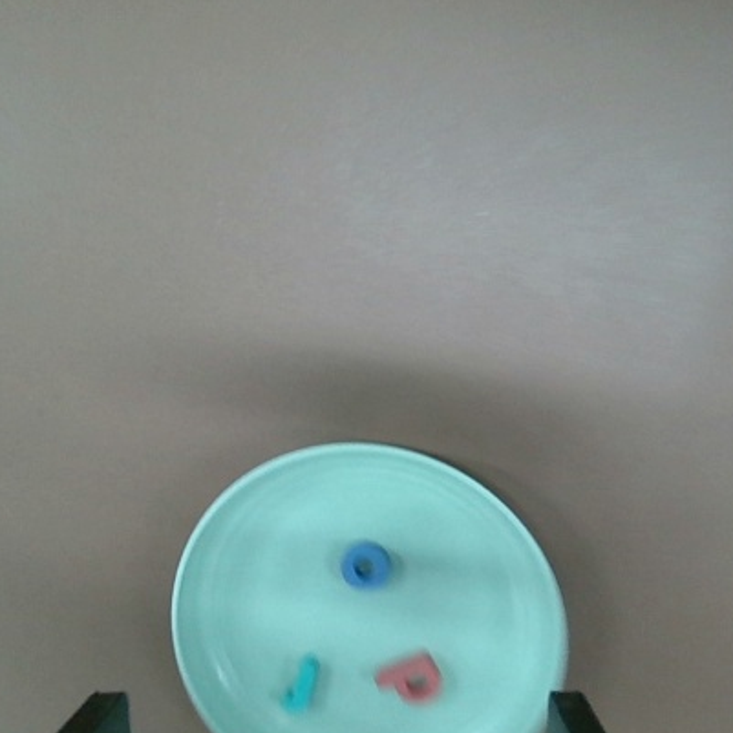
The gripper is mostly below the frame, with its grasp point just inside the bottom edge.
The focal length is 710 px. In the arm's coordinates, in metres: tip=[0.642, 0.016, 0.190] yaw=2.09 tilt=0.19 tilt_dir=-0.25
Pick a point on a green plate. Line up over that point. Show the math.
Green plate: at (264, 600)
Going straight down, the gripper lands at: (415, 481)
Gap right in the image ≈ -0.079 m
Gap up in the image ≈ -0.066 m
Image right, in the arm's axes = (cos(yaw), sin(yaw)) = (cos(2.09), sin(2.09)) = (-0.496, 0.868)
Image up, in the arm's axes = (-sin(yaw), cos(yaw)) = (-0.868, -0.496)
Move = gap right × image right + gap up × image up = -0.079 × (-0.496, 0.868) + (-0.066) × (-0.868, -0.496) = (0.096, -0.036) m
New position = tip + move = (0.642, 0.016) + (0.096, -0.036) = (0.738, -0.020) m
Length of the move = √(0.096² + (-0.036)²) = 0.103 m
Lined up to begin with (within 0.02 m)? 0.103 ≥ 0.02, so no
